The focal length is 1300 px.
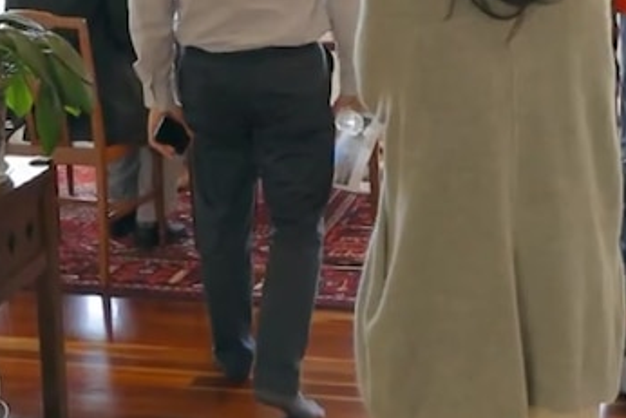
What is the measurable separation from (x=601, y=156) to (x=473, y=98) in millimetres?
202

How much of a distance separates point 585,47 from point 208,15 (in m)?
1.22

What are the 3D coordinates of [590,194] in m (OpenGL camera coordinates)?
(0.35, 0.02, -1.64)

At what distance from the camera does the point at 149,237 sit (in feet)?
13.7

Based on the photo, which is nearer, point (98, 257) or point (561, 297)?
point (561, 297)

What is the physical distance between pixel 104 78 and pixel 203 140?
1.11 meters

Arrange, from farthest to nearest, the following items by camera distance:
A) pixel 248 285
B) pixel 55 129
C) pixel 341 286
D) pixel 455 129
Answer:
pixel 341 286, pixel 248 285, pixel 55 129, pixel 455 129

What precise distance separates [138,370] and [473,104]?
187cm

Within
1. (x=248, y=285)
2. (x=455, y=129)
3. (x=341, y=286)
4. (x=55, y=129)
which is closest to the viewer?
(x=455, y=129)

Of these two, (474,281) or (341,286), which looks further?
(341,286)

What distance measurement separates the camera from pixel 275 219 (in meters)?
2.80

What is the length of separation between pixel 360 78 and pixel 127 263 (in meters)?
2.48

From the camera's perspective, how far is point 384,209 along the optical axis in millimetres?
1722

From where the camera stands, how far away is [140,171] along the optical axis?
4.11m

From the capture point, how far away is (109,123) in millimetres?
3832

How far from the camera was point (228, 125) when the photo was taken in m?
2.74

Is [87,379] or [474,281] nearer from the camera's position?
[474,281]

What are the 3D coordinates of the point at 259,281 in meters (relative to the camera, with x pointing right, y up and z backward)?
(-0.15, -0.21, -3.84)

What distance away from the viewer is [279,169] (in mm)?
2733

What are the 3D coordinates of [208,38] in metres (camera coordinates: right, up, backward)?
(-0.21, 0.35, -2.67)

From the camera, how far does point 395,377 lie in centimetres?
172

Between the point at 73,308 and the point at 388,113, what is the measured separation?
87.3 inches

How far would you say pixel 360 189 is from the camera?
14.9 ft
